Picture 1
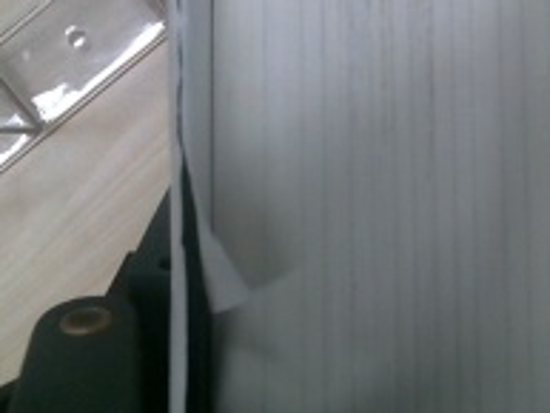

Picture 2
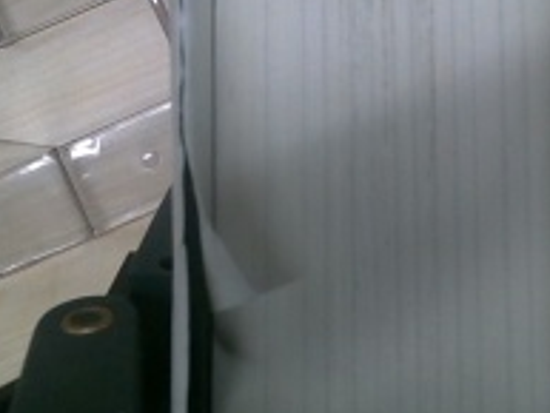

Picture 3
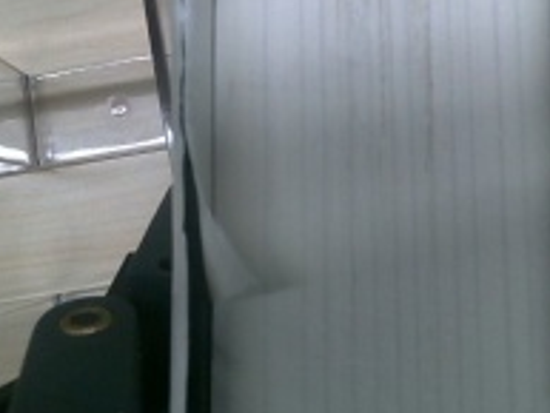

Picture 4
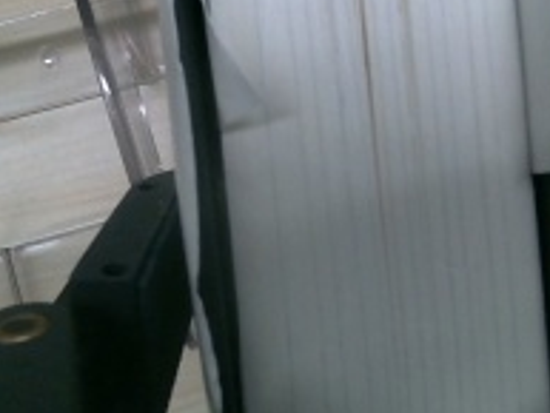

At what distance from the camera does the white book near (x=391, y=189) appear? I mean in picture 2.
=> Close to 6.9 cm.
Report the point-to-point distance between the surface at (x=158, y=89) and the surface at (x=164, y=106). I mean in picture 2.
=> They're about 0.9 cm apart.
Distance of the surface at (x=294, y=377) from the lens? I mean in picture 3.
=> The surface at (x=294, y=377) sits about 6.9 cm away.
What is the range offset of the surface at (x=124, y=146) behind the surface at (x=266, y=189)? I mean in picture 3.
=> The surface at (x=124, y=146) is farther by 20.5 cm.
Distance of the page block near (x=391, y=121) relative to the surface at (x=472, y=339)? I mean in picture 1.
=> I get 2.6 cm.
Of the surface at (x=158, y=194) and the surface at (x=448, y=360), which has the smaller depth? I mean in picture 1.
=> Should be the surface at (x=448, y=360).
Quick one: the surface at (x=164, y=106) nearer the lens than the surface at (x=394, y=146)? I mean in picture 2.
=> nope
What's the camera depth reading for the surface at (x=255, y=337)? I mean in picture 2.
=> That's 7.0 cm.
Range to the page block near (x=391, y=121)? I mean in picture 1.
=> Roughly 6.9 cm from the viewpoint.
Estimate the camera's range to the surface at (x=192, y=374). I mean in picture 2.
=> It's 7.0 cm away.
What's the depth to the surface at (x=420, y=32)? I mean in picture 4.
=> 6.8 cm.
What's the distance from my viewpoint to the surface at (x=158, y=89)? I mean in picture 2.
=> Close to 29.7 cm.
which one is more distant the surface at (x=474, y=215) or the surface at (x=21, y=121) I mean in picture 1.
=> The surface at (x=21, y=121) is more distant.
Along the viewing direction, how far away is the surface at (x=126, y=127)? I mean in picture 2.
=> Depth: 29.8 cm.
